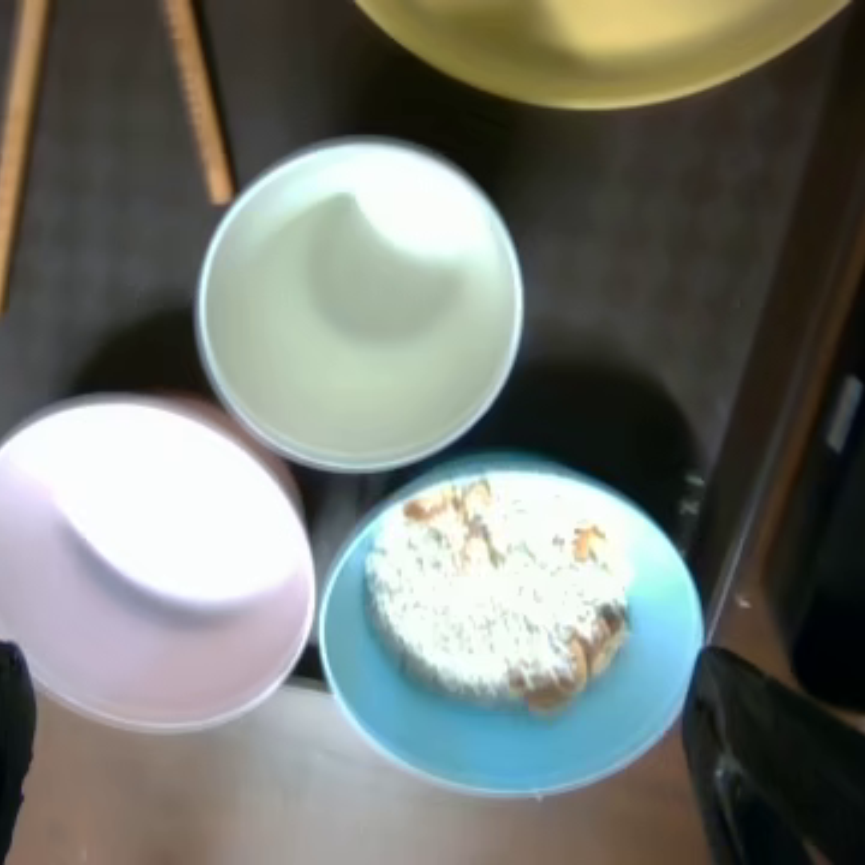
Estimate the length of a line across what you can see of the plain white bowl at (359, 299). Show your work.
True size: about 7.8 cm
Edge pixels: (359, 140), (359, 469)
Apparent size = 469 - 140 = 329 px
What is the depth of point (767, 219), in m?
0.243
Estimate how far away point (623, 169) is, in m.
0.243
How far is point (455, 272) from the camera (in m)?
0.252
